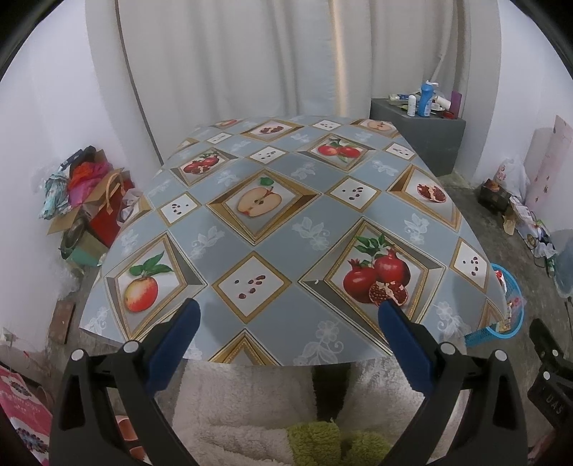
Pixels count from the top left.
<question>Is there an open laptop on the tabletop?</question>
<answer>No, there isn't.</answer>
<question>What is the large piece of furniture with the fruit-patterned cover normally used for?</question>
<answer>Eating meals or holding things</answer>
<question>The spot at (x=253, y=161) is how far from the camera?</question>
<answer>42.1 centimetres.</answer>
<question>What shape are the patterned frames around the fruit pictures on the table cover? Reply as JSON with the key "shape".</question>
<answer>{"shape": "diamond"}</answer>
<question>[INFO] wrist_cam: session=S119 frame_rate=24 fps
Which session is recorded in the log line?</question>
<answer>The session in the log line is S119.</answer>
